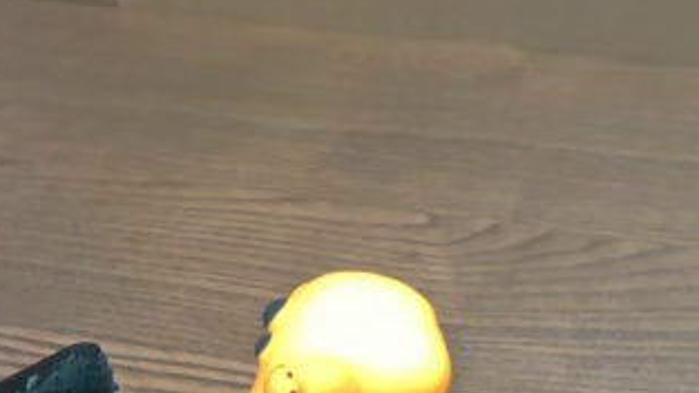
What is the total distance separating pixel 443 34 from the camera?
0.61 metres

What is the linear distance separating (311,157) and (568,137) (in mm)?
171

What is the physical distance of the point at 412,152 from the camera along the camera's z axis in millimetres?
469

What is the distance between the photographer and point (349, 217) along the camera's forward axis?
416mm

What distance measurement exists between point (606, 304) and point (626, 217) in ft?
0.25

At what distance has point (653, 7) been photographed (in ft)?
1.77

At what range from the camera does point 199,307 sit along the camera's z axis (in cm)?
36.4

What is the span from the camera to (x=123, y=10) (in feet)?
2.27

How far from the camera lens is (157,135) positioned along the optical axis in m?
0.50

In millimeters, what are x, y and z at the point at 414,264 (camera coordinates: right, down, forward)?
(35, 35, 380)

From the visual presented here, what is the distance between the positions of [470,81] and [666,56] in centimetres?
17.0

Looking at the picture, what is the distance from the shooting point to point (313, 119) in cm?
51.1

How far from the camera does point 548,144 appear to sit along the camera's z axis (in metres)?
0.47

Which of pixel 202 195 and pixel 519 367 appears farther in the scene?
pixel 202 195

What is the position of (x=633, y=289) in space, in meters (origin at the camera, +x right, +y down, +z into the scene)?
(0.142, 0.047, 0.352)

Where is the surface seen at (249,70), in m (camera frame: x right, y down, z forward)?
(-0.076, -0.099, 0.580)

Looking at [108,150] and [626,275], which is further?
[108,150]

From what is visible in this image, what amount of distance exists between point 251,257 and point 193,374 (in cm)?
7.6

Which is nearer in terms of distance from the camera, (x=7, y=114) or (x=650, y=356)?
(x=650, y=356)

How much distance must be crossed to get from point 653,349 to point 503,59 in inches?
12.51

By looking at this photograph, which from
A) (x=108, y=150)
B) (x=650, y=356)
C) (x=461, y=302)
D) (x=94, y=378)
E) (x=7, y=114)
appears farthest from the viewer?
(x=7, y=114)

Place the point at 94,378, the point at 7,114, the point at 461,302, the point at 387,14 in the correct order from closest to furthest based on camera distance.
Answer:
the point at 94,378 < the point at 461,302 < the point at 7,114 < the point at 387,14

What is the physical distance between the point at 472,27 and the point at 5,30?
1.312 ft
